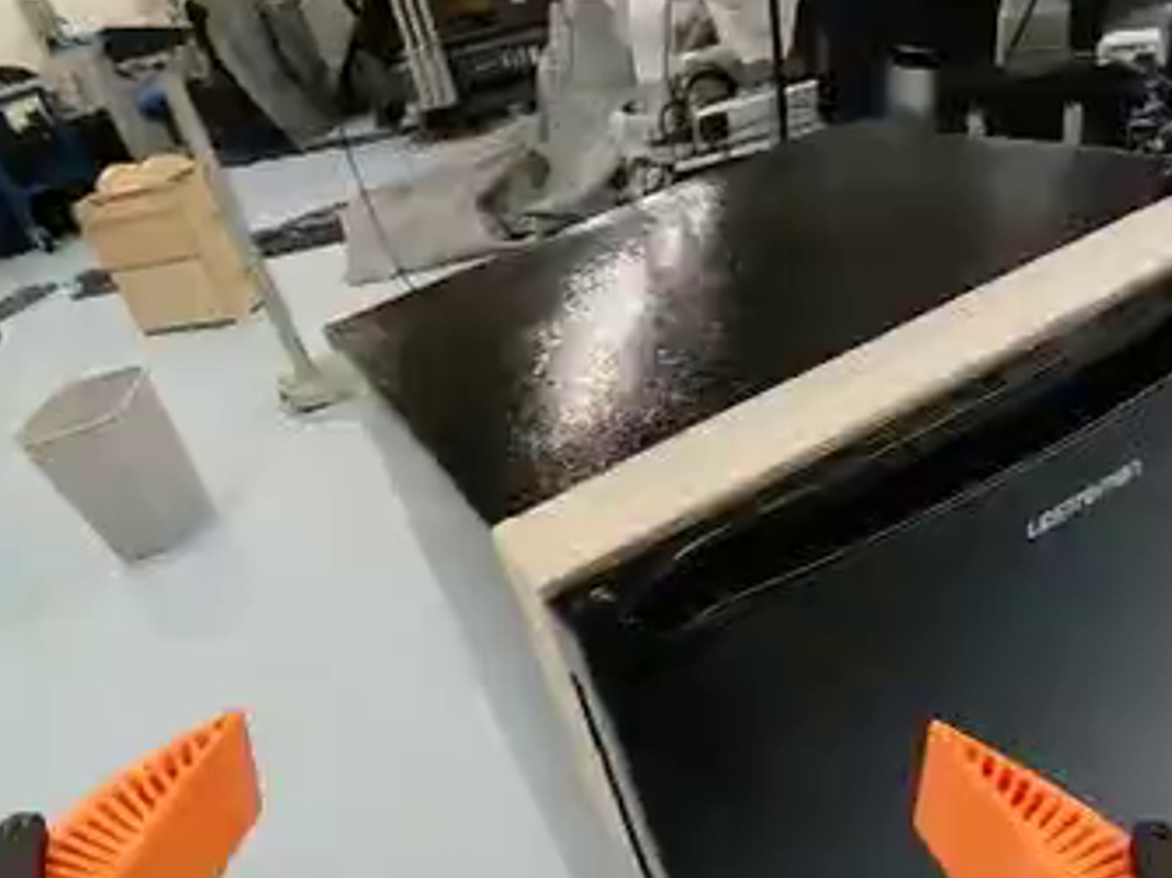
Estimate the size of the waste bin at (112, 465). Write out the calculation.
Actual span ≈ 41.9 cm
Edge pixels: (73, 387), (156, 553)
Apparent span = √((156 − 73)² + (553 − 387)²) = 186 px
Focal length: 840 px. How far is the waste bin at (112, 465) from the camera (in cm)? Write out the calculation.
Distance = focal length × actual span / apparent span = 840 × 41.9 / 186 = 189.2 cm
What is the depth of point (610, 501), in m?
0.34
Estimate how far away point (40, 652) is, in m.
1.82
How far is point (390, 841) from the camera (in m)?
1.20
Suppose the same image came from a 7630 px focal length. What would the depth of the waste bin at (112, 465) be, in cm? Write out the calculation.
Distance = focal length × actual span / apparent span = 7630 × 41.9 / 186 = 1718.8 cm
